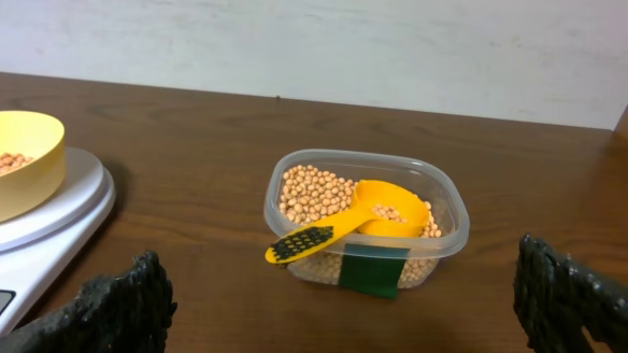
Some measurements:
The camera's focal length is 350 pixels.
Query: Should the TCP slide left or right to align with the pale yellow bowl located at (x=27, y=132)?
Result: left
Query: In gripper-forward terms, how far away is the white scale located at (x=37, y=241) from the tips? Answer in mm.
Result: 142 mm
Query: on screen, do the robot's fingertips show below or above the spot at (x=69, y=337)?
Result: above
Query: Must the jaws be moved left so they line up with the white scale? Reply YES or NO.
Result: YES
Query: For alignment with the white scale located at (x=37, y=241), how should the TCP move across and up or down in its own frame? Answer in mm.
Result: 228 mm left, 99 mm down
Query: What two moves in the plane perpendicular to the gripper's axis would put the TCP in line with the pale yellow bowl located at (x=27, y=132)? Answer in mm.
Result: 274 mm left, 38 mm down
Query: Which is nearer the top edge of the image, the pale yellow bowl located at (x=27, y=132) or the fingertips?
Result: the pale yellow bowl located at (x=27, y=132)
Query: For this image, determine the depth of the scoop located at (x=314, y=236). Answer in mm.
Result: 226 mm
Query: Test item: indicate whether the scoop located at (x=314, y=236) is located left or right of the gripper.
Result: left
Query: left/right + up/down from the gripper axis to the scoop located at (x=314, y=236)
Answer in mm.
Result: 11 mm left, 69 mm down
